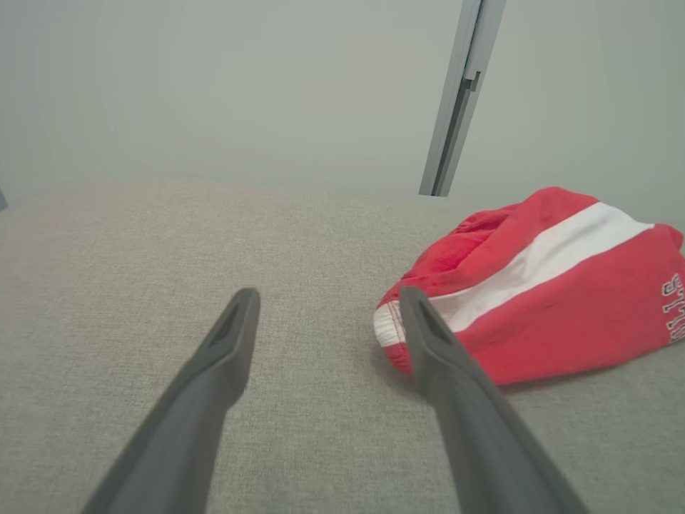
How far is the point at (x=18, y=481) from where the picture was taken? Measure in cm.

14.4 centimeters or so.

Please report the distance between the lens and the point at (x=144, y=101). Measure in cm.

It's about 65.8 centimeters away.

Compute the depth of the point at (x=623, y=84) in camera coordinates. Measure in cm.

The point at (x=623, y=84) sits about 67.3 centimeters away.

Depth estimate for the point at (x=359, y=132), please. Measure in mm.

Roughly 709 millimeters from the viewpoint.

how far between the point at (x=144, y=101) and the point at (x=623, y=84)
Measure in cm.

The distance is about 91.2 centimeters.

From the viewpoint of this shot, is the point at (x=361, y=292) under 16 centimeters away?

no

